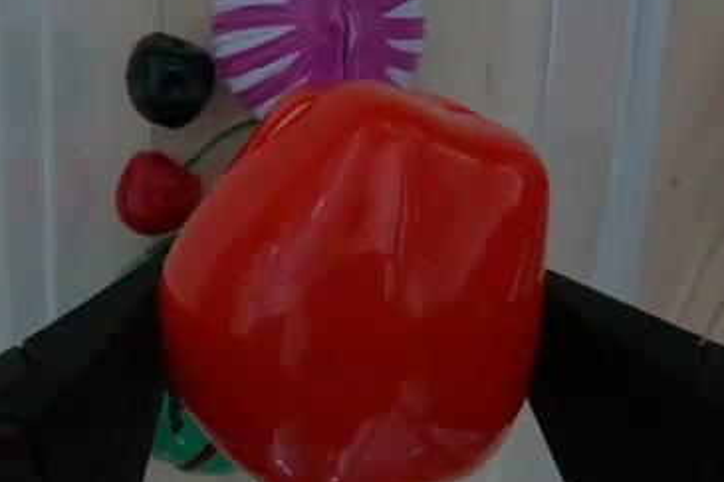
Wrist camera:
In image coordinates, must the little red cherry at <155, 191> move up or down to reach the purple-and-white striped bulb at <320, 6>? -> up
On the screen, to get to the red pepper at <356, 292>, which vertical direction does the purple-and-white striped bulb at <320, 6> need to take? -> down
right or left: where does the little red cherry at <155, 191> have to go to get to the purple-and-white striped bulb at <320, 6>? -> right
